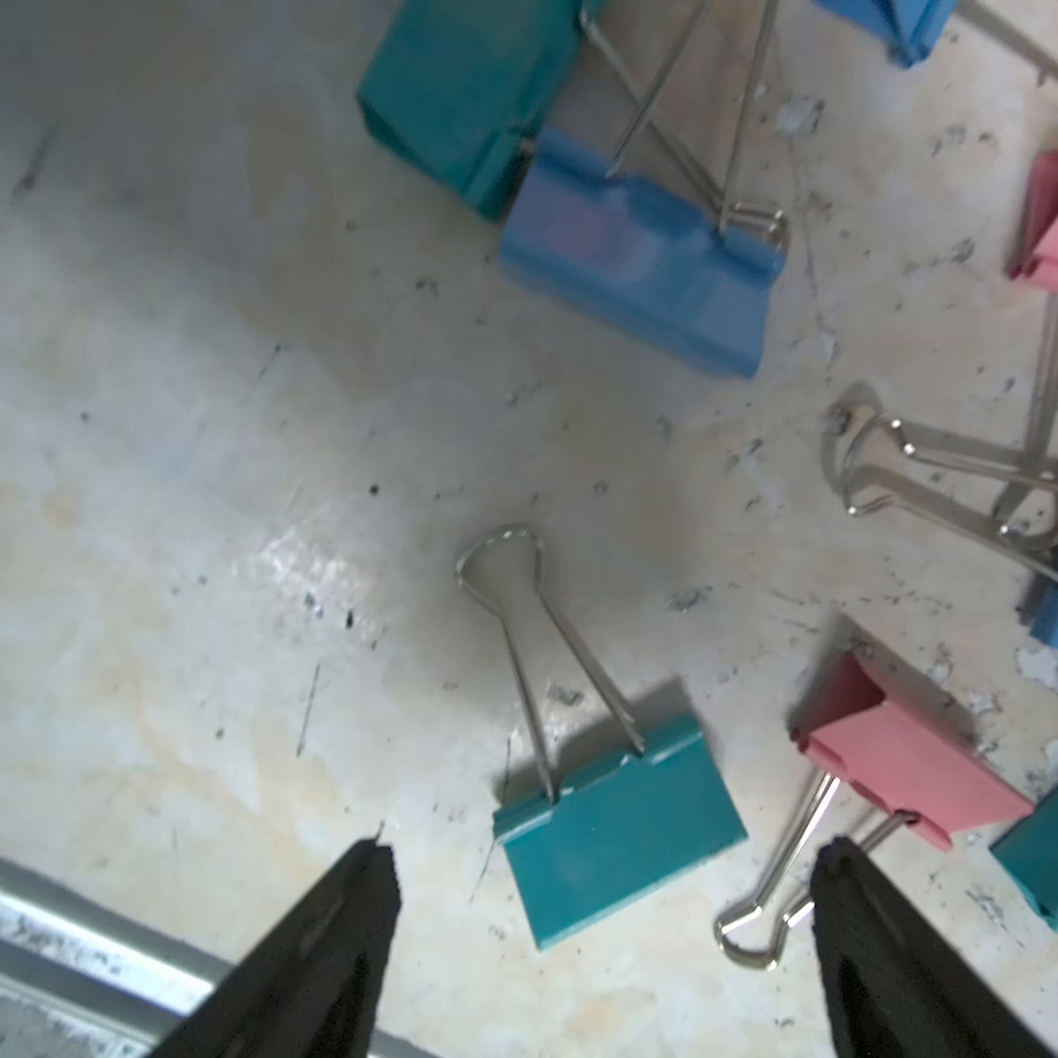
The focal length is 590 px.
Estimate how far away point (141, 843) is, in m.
0.127
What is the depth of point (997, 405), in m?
0.139
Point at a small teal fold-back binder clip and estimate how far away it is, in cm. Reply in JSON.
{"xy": [637, 817], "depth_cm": 13.0}
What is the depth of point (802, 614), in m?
0.141
